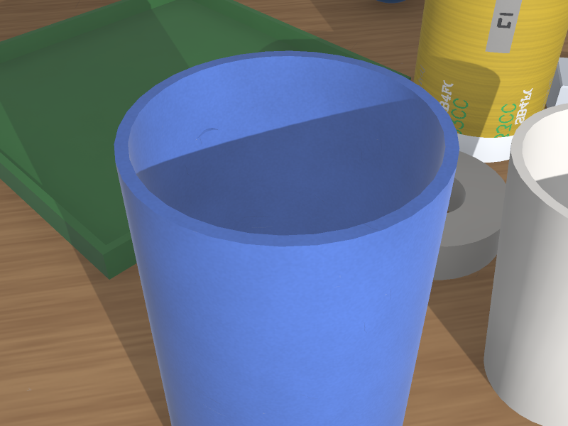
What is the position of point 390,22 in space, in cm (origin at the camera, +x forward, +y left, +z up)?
(45.3, -7.3, 13.2)

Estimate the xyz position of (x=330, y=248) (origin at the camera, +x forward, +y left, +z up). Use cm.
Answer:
(12.0, -0.9, -0.6)

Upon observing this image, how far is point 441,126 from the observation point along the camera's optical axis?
14.8cm

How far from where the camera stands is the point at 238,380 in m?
0.15

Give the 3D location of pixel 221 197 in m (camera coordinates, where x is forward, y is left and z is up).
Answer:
(0.198, 0.019, 0.005)

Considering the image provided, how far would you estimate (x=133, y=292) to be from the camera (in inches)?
10.36

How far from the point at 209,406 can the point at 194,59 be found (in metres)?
0.29

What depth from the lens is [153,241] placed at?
0.13 metres

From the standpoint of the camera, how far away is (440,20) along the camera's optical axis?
0.30 m

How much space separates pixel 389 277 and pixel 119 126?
2.72 inches

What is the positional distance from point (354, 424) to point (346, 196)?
0.222ft

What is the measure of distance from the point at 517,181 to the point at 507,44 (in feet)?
0.45

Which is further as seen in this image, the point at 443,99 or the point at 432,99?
the point at 443,99

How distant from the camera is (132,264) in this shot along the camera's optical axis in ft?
0.90

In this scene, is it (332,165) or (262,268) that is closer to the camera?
(262,268)

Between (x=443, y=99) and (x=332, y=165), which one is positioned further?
(x=443, y=99)

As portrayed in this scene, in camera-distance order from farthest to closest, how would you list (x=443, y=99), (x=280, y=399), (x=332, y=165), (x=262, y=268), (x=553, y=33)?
(x=443, y=99), (x=553, y=33), (x=332, y=165), (x=280, y=399), (x=262, y=268)

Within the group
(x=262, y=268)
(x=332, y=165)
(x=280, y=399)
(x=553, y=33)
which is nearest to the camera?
(x=262, y=268)

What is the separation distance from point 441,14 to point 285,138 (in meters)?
0.14

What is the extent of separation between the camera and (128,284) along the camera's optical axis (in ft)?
0.88

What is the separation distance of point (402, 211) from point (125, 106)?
0.886ft

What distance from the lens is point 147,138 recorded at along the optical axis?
160 millimetres

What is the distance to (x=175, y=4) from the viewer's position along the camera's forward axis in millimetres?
470
